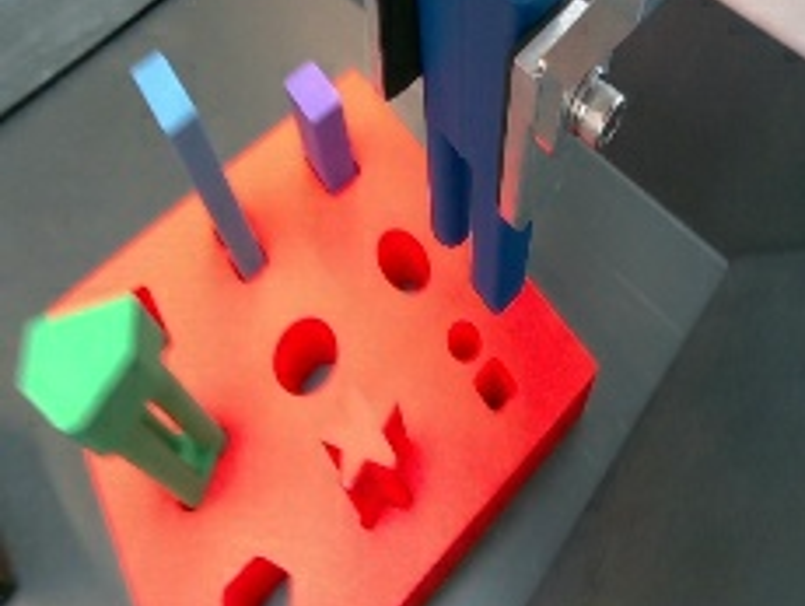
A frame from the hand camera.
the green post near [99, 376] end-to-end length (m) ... 0.10
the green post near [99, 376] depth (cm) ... 19
